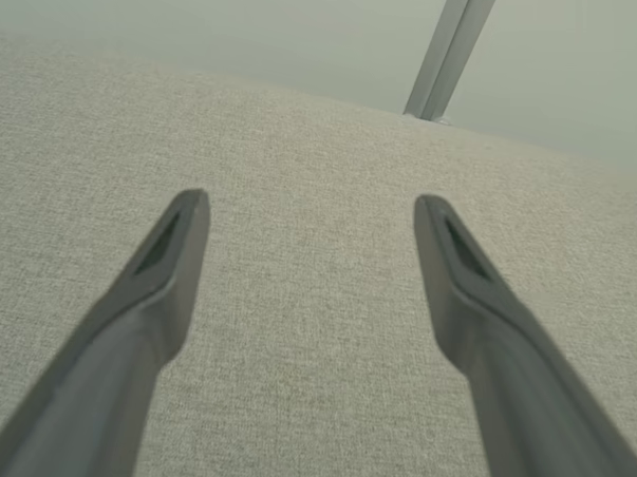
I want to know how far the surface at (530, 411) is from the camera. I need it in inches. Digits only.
2.8
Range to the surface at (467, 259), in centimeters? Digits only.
9.6
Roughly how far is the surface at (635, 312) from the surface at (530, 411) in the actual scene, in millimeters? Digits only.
283
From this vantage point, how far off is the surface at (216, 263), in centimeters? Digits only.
25.2
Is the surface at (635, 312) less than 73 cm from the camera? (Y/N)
Y
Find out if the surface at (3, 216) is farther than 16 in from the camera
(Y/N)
N
